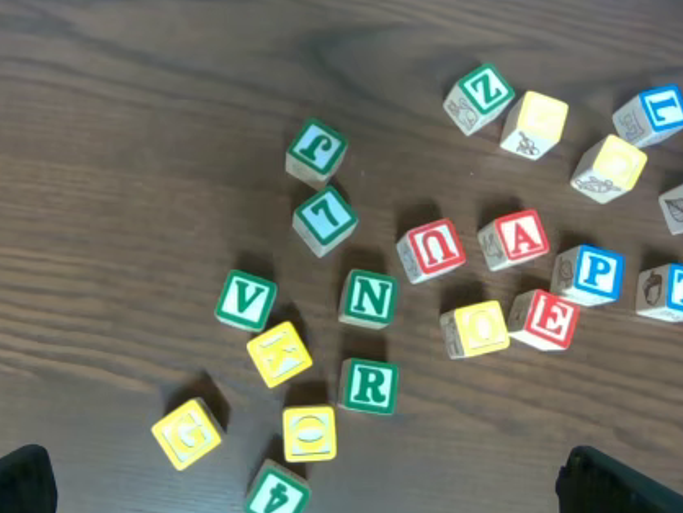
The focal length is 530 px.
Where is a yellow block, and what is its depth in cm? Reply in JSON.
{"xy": [278, 353], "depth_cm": 31.5}
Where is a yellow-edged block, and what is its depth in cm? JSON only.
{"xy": [308, 419], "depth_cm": 31.0}
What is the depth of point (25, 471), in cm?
8.9
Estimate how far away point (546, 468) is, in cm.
34.3
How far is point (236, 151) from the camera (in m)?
0.367
